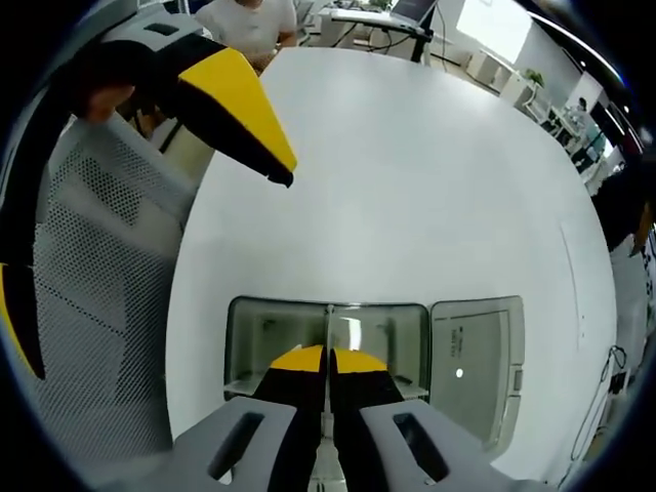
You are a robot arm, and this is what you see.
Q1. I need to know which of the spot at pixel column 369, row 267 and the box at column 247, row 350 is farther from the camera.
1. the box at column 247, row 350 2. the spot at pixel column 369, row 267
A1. 2. the spot at pixel column 369, row 267

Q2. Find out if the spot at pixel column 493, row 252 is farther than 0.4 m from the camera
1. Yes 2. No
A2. 2. No

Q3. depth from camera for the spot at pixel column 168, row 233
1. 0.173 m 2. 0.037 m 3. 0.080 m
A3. 1. 0.173 m

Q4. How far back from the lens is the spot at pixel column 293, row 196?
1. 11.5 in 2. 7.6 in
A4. 2. 7.6 in

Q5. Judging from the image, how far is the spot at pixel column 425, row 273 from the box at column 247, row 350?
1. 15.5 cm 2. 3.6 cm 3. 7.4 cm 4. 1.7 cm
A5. 1. 15.5 cm

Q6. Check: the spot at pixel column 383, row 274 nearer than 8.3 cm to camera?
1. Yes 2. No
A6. 2. No

